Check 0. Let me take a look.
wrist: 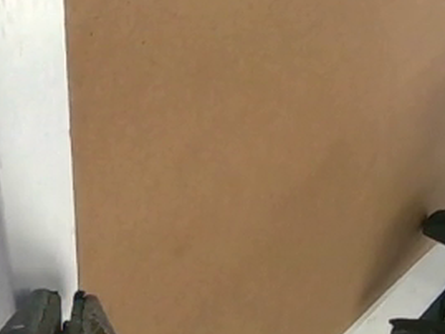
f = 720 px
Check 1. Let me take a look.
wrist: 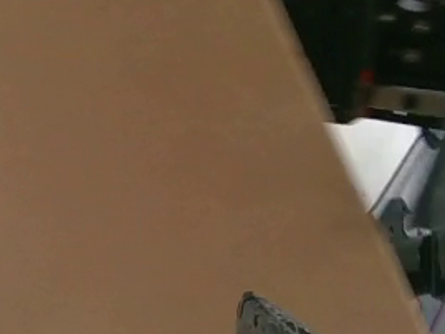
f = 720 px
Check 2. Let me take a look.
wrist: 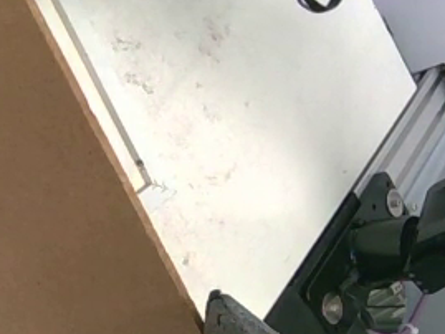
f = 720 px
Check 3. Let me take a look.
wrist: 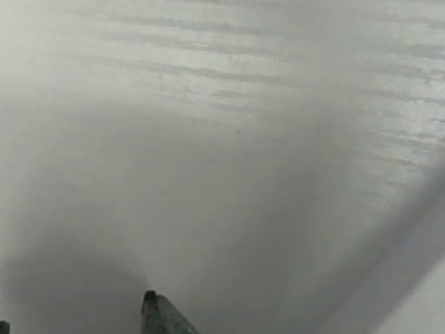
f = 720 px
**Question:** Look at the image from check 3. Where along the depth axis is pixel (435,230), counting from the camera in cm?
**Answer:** around 13.8 cm

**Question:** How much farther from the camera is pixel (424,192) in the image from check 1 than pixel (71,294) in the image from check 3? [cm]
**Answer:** 5.5 cm

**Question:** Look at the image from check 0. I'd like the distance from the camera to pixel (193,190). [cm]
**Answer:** around 17.9 cm

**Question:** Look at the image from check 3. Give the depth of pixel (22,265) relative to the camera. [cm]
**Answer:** around 15.1 cm

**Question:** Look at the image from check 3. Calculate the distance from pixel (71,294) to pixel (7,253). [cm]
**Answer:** around 1.7 cm

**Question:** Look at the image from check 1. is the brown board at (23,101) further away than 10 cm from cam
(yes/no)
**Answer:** yes

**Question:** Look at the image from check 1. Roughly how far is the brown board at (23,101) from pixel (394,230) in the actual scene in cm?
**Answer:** around 64.8 cm

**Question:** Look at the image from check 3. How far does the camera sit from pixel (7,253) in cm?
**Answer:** around 15.1 cm

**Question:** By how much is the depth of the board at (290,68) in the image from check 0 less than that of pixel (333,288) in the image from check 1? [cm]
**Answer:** 5.5 cm

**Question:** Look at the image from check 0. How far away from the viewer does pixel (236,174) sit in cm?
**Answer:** around 19.2 cm

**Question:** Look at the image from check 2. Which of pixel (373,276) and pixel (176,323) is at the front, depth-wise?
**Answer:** pixel (176,323)

